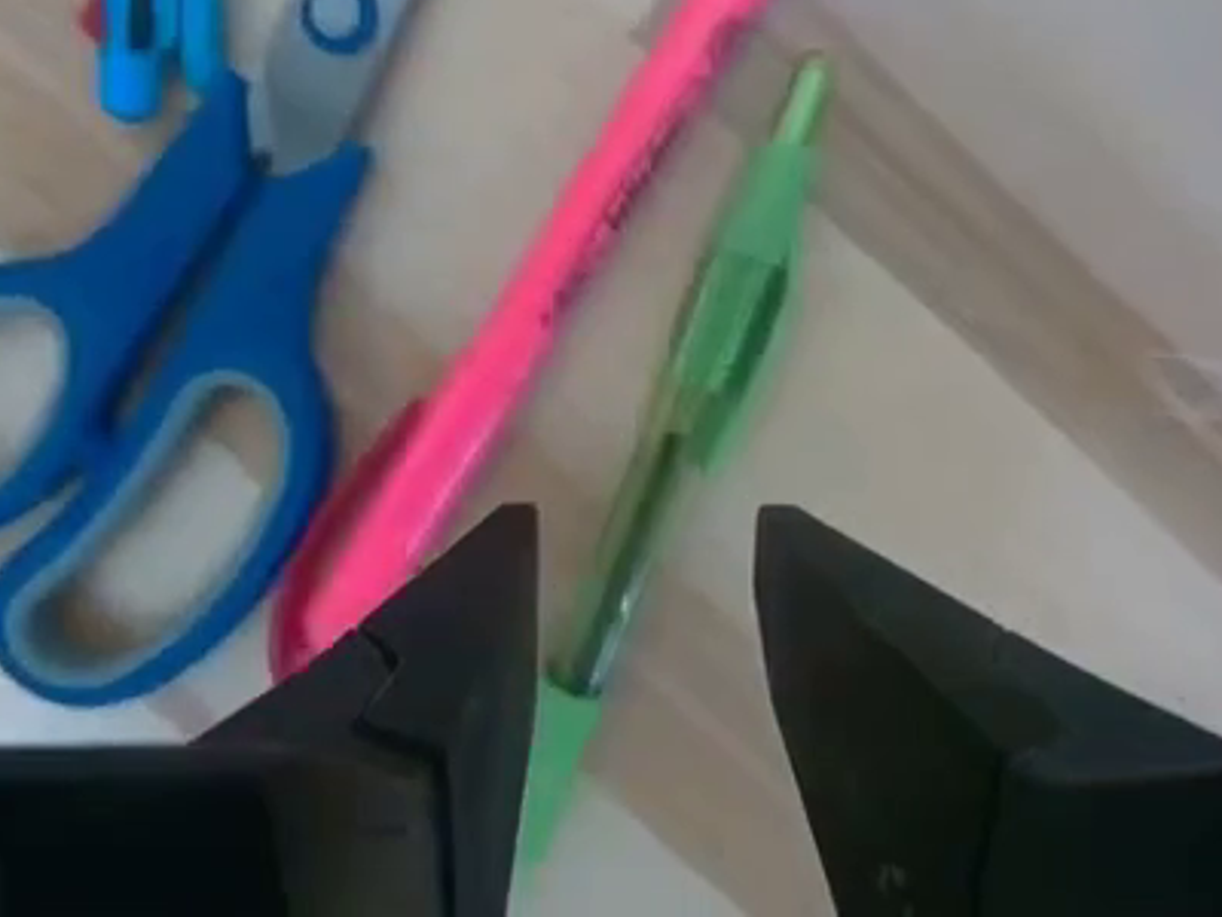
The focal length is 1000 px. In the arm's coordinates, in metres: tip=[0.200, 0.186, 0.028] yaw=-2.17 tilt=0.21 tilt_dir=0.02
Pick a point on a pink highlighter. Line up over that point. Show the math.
Pink highlighter: pixel (386, 515)
Where the gripper would land: (660, 443)
Offset right in the picture: about -0.040 m
Offset up in the picture: about -0.010 m
Picture right, in the arm's axes = (cos(yaw), sin(yaw)) = (cos(-2.17), sin(-2.17)) = (-0.564, -0.826)
Picture up, in the arm's axes = (-sin(yaw), cos(yaw)) = (0.826, -0.564)
Move = offset right * picture right + offset up * picture up = -0.040 * (-0.564, -0.826) + (-0.010) * (0.826, -0.564) = (0.014, 0.039) m
New position = tip + move = (0.200, 0.186) + (0.014, 0.039) = (0.214, 0.225) m
Length of the move = sqrt(0.014^2 + 0.039^2) = 0.041 m
Lined up to begin with (within 0.02 m)? 0.041 >= 0.02, so no
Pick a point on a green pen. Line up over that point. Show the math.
Green pen: pixel (725, 322)
Where the gripper would land: (660, 443)
Offset right in the picture: about 0.009 m
Offset up in the picture: about 0.019 m
Picture right, in the arm's axes = (cos(yaw), sin(yaw)) = (cos(-2.17), sin(-2.17)) = (-0.564, -0.826)
Picture up, in the arm's axes = (-sin(yaw), cos(yaw)) = (0.826, -0.564)
Move = offset right * picture right + offset up * picture up = 0.009 * (-0.564, -0.826) + 0.019 * (0.826, -0.564) = (0.011, -0.018) m
New position = tip + move = (0.200, 0.186) + (0.011, -0.018) = (0.211, 0.168) m
Length of the move = sqrt(0.011^2 + (-0.018)^2) = 0.021 m
Lined up to begin with (within 0.02 m)? 0.021 >= 0.02, so no
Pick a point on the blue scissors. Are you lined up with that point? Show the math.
Blue scissors: pixel (218, 243)
Where the gripper would land: (660, 443)
Offset right in the picture: about -0.066 m
Offset up in the picture: about 0.030 m
Picture right, in the arm's axes = (cos(yaw), sin(yaw)) = (cos(-2.17), sin(-2.17)) = (-0.564, -0.826)
Picture up, in the arm's axes = (-sin(yaw), cos(yaw)) = (0.826, -0.564)
Move = offset right * picture right + offset up * picture up = -0.066 * (-0.564, -0.826) + 0.030 * (0.826, -0.564) = (0.062, 0.038) m
New position = tip + move = (0.200, 0.186) + (0.062, 0.038) = (0.262, 0.224) m
Length of the move = sqrt(0.062^2 + 0.038^2) = 0.073 m
Lined up (within 0.02 m)? 0.073 >= 0.02, so no
